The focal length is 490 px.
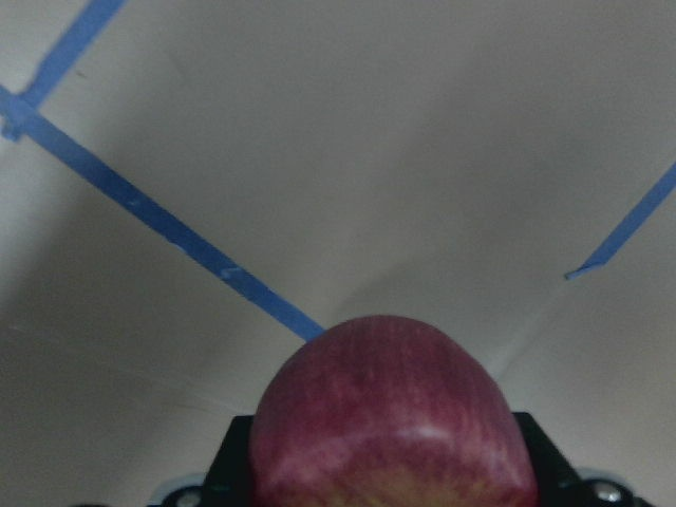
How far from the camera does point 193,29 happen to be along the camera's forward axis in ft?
0.637

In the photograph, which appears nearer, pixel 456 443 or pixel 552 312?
pixel 456 443

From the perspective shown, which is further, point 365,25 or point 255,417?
point 365,25

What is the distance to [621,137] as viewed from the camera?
234 mm

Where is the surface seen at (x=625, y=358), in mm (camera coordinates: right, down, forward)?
(152, 55, 261)

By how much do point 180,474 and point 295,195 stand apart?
14.3cm

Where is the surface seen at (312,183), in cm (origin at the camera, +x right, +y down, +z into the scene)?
(-1.3, -3.2, 21.4)

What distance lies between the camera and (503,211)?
232 mm

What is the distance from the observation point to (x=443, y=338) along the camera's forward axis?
0.141m

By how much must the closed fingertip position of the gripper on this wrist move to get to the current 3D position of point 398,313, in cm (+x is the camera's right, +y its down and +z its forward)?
(1.5, -3.0, 7.3)

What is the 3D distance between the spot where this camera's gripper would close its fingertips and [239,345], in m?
0.088

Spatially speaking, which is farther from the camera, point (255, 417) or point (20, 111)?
point (20, 111)

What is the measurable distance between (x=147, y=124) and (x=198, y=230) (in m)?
0.047

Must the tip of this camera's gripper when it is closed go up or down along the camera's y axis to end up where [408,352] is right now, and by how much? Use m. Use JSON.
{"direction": "up", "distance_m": 0.033}

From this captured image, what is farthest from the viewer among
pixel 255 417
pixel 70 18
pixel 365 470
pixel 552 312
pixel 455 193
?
pixel 552 312

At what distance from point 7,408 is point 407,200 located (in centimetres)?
19.9

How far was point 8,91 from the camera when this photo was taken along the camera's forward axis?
0.188 m

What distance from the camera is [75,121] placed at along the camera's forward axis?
0.194 meters

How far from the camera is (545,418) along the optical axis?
260 millimetres

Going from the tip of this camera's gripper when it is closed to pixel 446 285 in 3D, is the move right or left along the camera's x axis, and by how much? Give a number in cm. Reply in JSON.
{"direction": "right", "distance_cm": 3.8}

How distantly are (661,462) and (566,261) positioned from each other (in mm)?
142

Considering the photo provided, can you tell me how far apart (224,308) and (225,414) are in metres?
0.052

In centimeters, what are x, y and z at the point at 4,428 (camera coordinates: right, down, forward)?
(-14.8, 7.6, 21.5)

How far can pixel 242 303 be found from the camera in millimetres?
220

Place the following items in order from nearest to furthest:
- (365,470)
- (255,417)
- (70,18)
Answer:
1. (365,470)
2. (255,417)
3. (70,18)

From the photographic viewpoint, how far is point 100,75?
0.631ft

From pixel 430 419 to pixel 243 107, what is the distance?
15.1 centimetres
